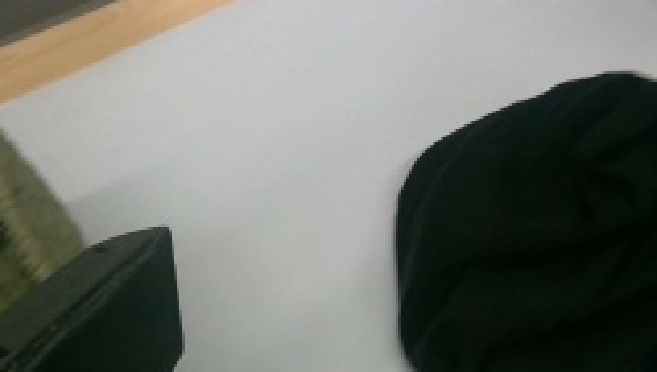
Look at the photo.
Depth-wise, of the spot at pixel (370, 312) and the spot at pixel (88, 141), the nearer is the spot at pixel (370, 312).
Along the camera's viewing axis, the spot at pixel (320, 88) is thirty-nine centimetres out.
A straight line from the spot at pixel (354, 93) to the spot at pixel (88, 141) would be seventeen centimetres long.
